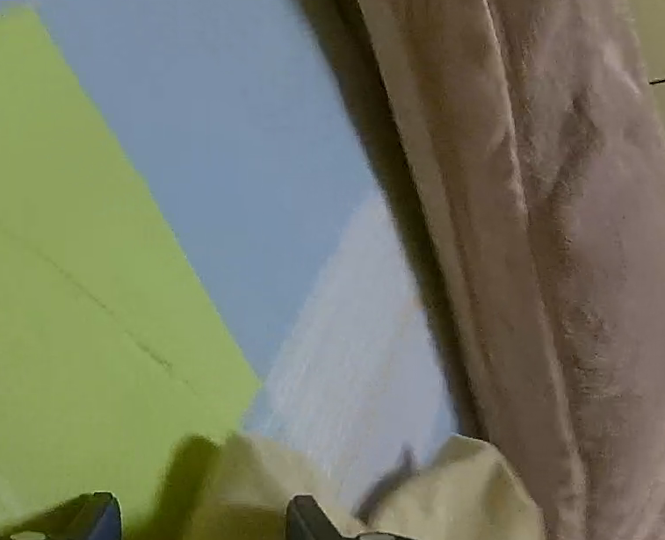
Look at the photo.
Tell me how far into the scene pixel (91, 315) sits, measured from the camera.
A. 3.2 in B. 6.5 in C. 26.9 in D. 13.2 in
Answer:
B.
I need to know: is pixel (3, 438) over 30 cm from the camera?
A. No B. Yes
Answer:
A.
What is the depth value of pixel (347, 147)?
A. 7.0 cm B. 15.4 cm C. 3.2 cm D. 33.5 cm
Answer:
D.
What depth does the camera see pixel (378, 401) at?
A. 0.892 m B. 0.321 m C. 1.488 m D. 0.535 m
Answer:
B.
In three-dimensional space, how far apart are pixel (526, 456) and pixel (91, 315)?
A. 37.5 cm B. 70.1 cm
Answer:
A.
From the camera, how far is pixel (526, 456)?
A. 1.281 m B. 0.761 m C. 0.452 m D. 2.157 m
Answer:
C.
